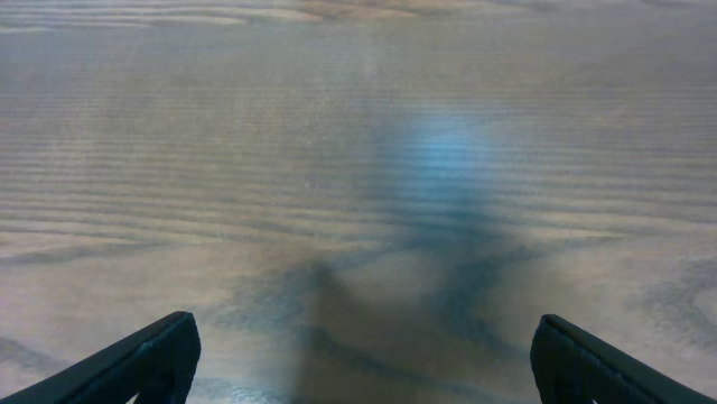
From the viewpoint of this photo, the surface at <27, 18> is 0.283 m away.
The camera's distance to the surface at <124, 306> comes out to 0.185 m.
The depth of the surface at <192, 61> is 0.257 m.
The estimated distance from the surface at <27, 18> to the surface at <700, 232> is 0.478 m.
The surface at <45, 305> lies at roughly 0.186 m from the camera.
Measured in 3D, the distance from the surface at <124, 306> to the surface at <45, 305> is 0.042 m.
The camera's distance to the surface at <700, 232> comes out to 0.190 m.
